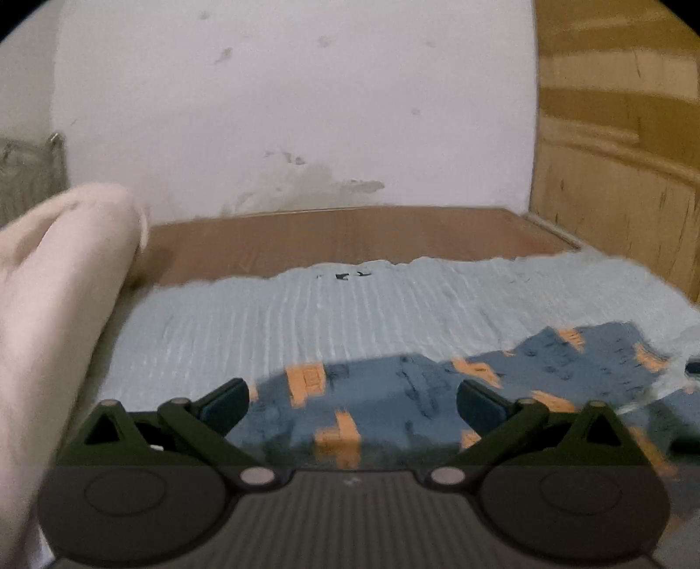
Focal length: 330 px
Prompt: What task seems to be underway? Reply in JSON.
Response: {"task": "handling or folding a patterned cloth on a bed"}

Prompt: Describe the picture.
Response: A gripper's two dark jaws face a dark blue and orange cloth lying on a pale, ridged bed cover, with a worn white wall behind and a wooden surface on the right.

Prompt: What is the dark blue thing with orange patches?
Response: It is a piece of patterned fabric, possibly a garment or a blanket.

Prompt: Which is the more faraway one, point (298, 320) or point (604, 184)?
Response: I think point (604, 184).

